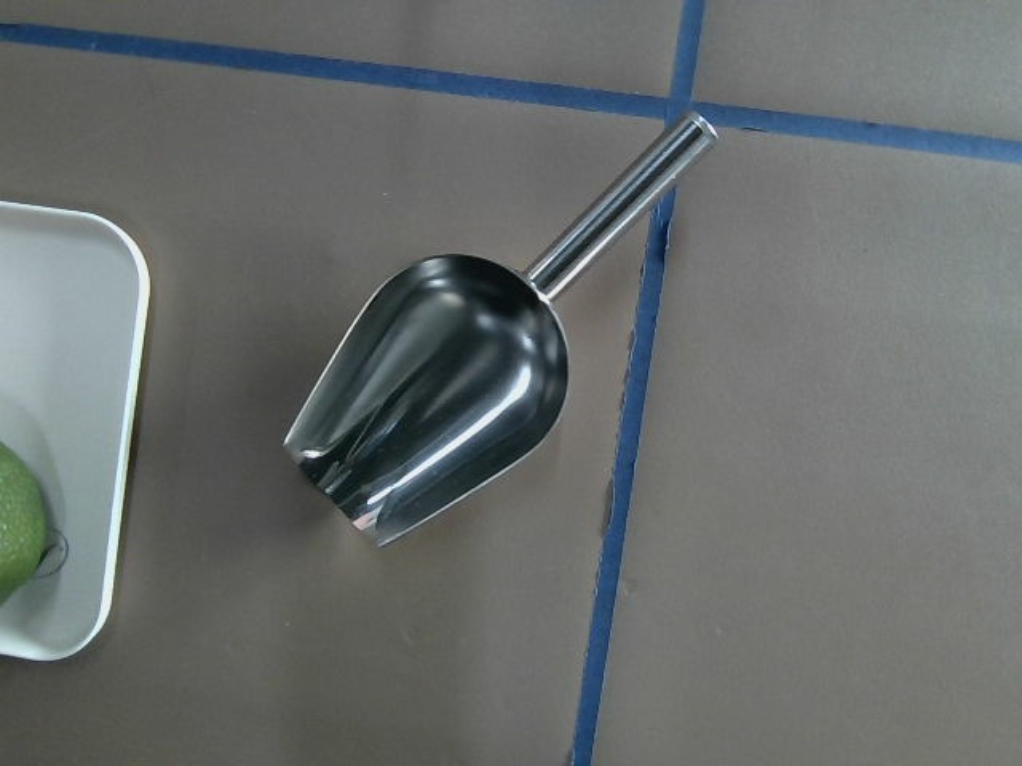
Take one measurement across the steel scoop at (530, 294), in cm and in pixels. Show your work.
Actual size ≈ 23.5 cm
Edges: (329, 495), (705, 120)
Size in the image = sqrt((705 - 329)^2 + (495 - 120)^2) = 531 px
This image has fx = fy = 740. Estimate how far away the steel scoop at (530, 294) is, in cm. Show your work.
Distance from the camera = focal length * actual size / size in the image = 740 * 23.5 / 531 = 32.7 cm
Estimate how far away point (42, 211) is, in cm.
36.5
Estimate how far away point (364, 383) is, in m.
0.34
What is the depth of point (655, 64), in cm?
34.9
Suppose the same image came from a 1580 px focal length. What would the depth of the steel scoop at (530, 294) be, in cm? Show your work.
Distance from the camera = focal length * actual size / size in the image = 1580 * 23.5 / 531 = 69.9 cm
